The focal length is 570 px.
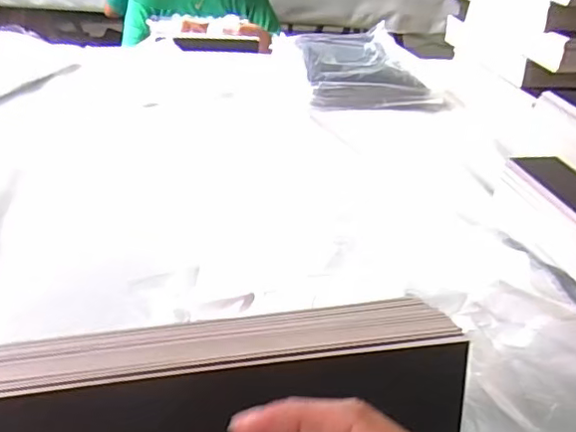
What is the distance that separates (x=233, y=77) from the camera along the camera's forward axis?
4.034 ft

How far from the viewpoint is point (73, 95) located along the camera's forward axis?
1.095m

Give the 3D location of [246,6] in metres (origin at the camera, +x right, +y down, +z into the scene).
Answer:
(-0.115, -0.585, 1.603)

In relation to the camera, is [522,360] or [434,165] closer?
[522,360]

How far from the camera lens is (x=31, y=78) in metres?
1.148

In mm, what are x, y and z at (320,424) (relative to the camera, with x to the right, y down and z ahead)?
(12, 75, 206)

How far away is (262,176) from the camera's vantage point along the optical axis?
898 millimetres

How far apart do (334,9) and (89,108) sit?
5.666 feet

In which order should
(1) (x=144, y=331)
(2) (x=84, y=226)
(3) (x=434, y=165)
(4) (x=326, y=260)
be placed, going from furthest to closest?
1. (3) (x=434, y=165)
2. (2) (x=84, y=226)
3. (4) (x=326, y=260)
4. (1) (x=144, y=331)

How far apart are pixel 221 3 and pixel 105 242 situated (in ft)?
3.637

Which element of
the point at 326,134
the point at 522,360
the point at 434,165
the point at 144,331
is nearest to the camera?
the point at 144,331

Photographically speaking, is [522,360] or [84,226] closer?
[522,360]

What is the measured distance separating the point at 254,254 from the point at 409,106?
0.592 metres

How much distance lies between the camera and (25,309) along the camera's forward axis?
0.577 metres

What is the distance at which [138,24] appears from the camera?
156.2 cm

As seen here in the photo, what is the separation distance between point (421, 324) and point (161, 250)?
0.440 m

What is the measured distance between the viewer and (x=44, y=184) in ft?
2.609

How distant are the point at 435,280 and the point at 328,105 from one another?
1.985 feet

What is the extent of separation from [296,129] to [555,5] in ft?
1.656

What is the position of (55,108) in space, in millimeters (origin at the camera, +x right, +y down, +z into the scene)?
(-421, -194, 1040)

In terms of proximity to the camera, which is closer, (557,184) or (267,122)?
(557,184)

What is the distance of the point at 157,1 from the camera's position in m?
1.599

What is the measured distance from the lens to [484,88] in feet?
3.999
